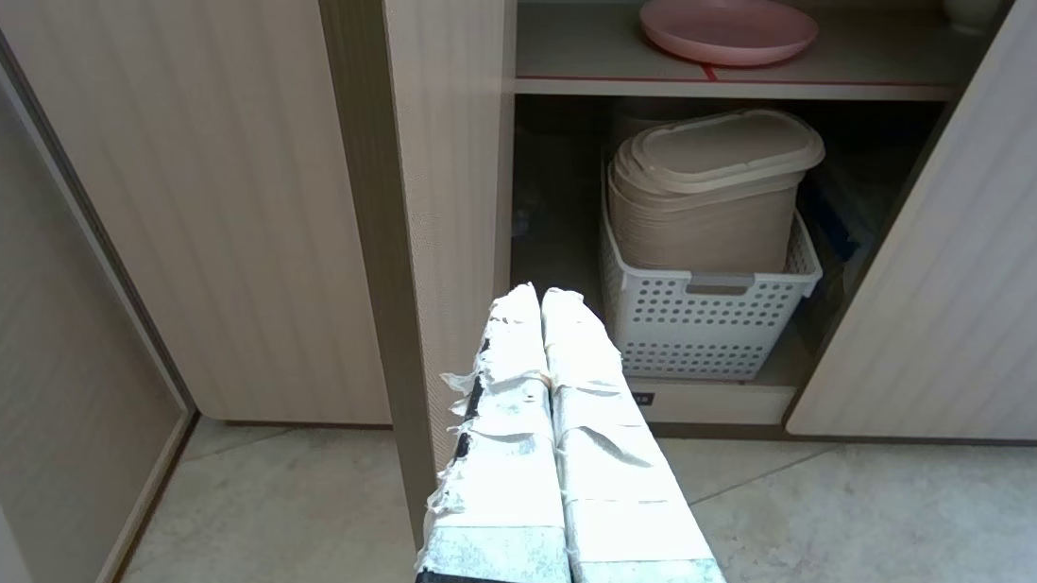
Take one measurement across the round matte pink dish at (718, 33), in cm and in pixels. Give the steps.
Real size ≈ 19.2 cm
Endpoints: (645, 33), (817, 33)
Apparent size = 817 - 645 = 172 px
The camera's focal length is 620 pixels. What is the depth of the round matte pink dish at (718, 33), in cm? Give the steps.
Distance from the camera = focal length * real size / apparent size = 620 * 19.2 / 172 = 69.2 cm
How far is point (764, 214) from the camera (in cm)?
74.2
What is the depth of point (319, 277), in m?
0.709
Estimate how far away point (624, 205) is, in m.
0.759
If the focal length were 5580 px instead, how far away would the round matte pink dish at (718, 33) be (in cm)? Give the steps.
Distance from the camera = focal length * real size / apparent size = 5580 * 19.2 / 172 = 622.9 cm
